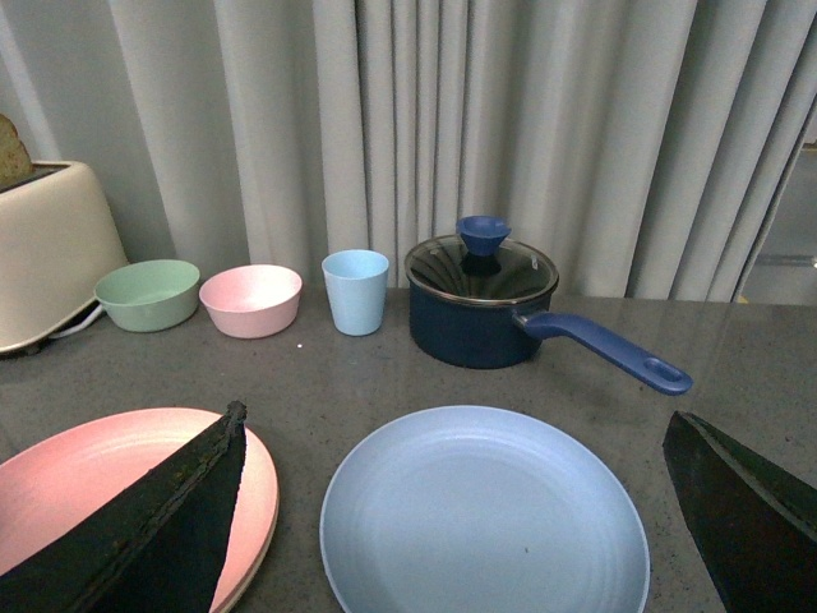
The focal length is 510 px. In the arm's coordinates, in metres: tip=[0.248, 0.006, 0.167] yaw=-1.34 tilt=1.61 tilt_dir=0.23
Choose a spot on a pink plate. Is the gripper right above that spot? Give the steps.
Pink plate: at (60, 479)
Going straight down, the gripper lands: below the image
Offset right in the image ≈ -0.288 m
Offset up in the image ≈ 0.211 m
Image right, in the arm's axes = (cos(yaw), sin(yaw)) = (cos(-1.34), sin(-1.34)) = (0.229, -0.973)
Image up, in the arm's axes = (-sin(yaw), cos(yaw)) = (0.973, 0.229)
Move = offset right · image right + offset up · image up = -0.288 · (0.229, -0.973) + 0.211 · (0.973, 0.229) = (0.139, 0.329) m
Target = tip + move = (0.248, 0.006) + (0.139, 0.329) = (0.387, 0.335) m
Distance to move = √(0.139² + 0.329²) = 0.357 m
Lined up (within 0.02 m)? 0.357 ≥ 0.02, so no
